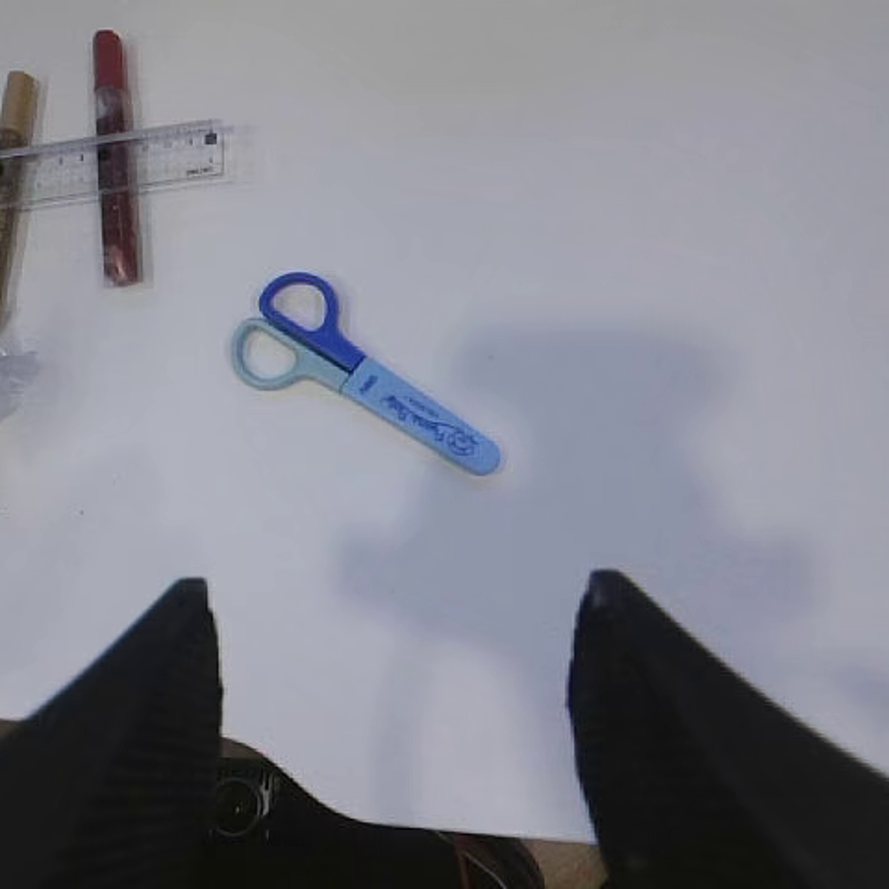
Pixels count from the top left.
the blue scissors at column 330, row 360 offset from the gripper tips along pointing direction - 9.7 in
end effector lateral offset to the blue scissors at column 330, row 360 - 0.8 in left
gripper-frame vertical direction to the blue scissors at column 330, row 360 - down
